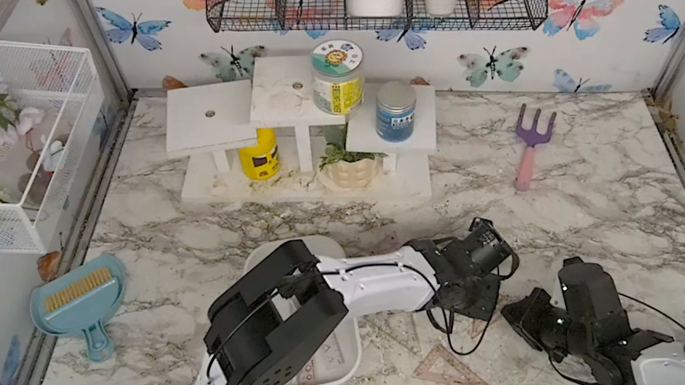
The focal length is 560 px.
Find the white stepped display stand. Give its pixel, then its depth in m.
(261, 135), 0.979 m
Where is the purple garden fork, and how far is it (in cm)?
(533, 136), 116.4 cm
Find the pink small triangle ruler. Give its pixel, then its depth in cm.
(471, 379), 85.6 cm
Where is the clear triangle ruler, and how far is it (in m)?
(402, 326), 0.908 m
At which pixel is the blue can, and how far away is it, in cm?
(396, 100), 89.8 cm
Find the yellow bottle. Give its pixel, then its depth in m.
(261, 161), 1.014 m
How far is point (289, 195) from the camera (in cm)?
106.1
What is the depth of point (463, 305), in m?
0.811
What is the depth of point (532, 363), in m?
0.872
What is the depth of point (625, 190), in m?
1.078
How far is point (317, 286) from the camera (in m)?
0.550
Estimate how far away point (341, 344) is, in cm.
88.2
